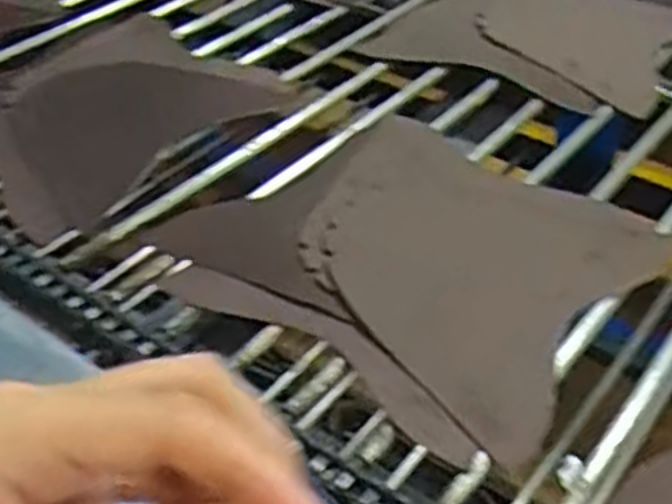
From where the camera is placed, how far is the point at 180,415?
0.19 meters

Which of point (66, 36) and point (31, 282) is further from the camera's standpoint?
point (66, 36)

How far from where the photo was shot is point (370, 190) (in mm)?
705

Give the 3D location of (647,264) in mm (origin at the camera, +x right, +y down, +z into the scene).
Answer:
(238, 10, 657)

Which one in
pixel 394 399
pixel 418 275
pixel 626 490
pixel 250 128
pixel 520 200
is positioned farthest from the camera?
pixel 250 128

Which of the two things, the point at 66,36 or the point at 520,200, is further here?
the point at 66,36

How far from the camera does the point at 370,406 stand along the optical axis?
54.3 cm

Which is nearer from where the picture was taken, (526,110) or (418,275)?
(418,275)

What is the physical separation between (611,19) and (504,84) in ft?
0.64

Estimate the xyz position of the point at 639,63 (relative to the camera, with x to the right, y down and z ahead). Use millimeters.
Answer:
(311, -193, 875)

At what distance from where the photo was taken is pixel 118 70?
0.84 meters

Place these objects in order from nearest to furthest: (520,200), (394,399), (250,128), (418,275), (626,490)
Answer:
1. (626,490)
2. (394,399)
3. (418,275)
4. (520,200)
5. (250,128)

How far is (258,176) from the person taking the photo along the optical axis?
77.9 cm

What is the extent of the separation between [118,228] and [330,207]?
0.17m

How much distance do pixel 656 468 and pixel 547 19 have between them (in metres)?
0.60

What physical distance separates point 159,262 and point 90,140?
177mm

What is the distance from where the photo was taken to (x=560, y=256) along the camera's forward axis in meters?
0.66

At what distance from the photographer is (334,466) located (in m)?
0.52

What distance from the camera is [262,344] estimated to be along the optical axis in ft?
1.94

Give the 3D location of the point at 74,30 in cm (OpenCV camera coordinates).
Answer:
(-29.9, -25.3, 96.9)

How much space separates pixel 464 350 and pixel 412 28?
50.2 centimetres

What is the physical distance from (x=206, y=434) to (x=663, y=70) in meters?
0.81

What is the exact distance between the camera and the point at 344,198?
2.271 ft
